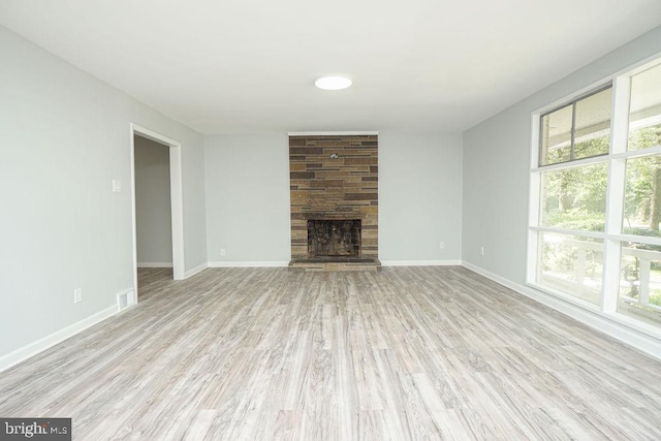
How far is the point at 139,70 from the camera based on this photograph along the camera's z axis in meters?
2.74

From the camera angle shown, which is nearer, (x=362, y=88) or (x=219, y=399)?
(x=219, y=399)

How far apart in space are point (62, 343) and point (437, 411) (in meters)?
2.96

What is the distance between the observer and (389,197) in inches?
215

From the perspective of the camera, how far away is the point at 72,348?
91.4 inches

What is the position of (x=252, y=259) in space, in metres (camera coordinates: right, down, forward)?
(-1.50, 0.75, 5.49)

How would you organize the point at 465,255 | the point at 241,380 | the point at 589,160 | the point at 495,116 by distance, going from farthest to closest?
1. the point at 465,255
2. the point at 495,116
3. the point at 589,160
4. the point at 241,380

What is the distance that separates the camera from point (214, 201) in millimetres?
5469

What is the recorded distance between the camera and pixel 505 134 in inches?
159

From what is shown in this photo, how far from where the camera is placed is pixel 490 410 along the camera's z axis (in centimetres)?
157

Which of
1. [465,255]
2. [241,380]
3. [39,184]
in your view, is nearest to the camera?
[241,380]

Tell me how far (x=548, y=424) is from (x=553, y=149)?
3013mm

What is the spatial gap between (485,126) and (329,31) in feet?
11.4

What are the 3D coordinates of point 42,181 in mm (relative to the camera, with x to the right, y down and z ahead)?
(-2304, -314, 2289)

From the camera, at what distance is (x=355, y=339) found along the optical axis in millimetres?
2430

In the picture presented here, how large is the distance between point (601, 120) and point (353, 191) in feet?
11.3

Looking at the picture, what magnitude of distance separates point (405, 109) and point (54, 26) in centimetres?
361

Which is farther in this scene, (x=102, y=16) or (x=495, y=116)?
(x=495, y=116)

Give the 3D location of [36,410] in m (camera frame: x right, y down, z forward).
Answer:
(-1.63, 1.06, 1.59)

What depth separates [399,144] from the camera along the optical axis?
542 centimetres

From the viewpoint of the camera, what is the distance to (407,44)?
7.65 ft

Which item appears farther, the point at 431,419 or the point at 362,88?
the point at 362,88

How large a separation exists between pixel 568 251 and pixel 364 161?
328 cm
